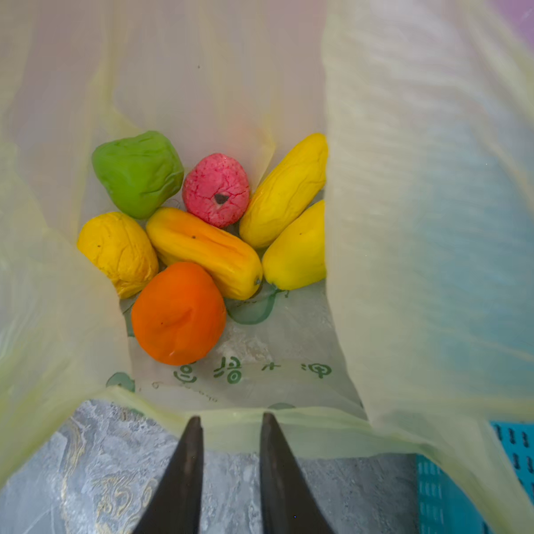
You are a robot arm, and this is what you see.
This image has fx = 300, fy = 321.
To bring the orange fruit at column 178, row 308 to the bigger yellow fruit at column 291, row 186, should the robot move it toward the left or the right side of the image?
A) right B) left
A
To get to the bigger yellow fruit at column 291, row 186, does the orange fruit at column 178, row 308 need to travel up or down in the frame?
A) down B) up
B
